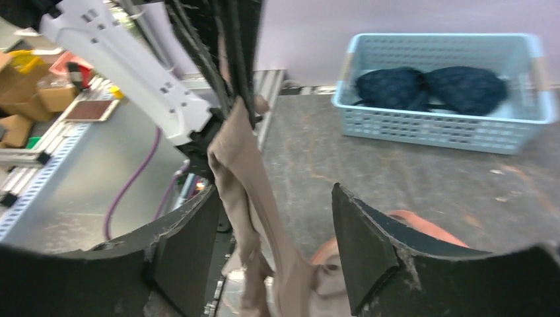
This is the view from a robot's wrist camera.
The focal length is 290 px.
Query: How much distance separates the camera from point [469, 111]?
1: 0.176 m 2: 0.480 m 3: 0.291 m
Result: 2
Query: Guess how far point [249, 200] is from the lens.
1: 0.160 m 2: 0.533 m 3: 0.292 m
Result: 1
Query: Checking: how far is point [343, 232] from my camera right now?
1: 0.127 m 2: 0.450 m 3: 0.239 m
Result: 1
